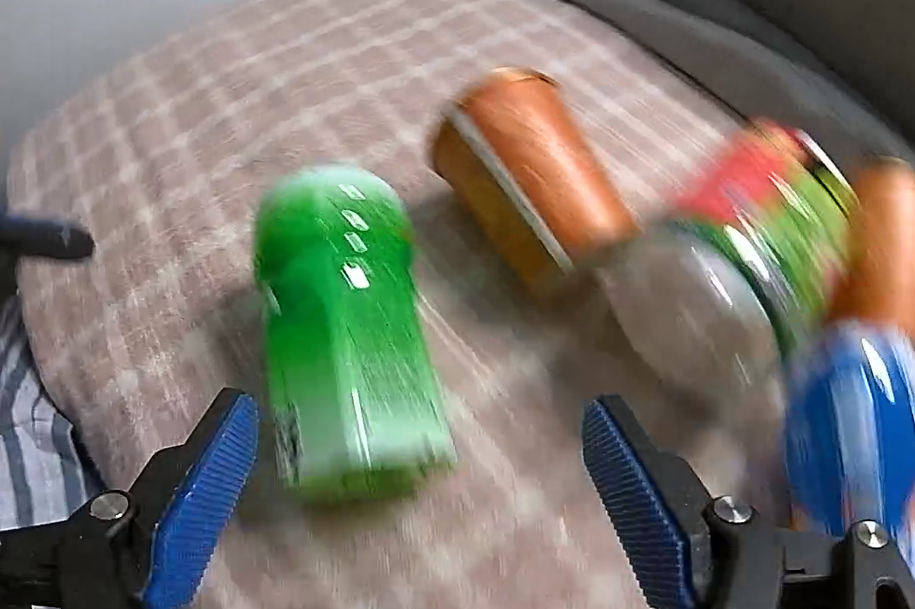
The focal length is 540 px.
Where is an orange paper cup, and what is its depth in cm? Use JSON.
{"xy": [530, 177], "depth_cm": 20.0}
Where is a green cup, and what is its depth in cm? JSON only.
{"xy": [348, 325], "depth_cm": 16.7}
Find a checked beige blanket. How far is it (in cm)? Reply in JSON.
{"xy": [204, 121], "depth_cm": 31.8}
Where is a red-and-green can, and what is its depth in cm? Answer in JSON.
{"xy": [774, 208], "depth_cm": 15.1}
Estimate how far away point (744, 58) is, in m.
0.26
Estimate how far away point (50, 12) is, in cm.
36.3
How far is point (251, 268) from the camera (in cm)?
25.1
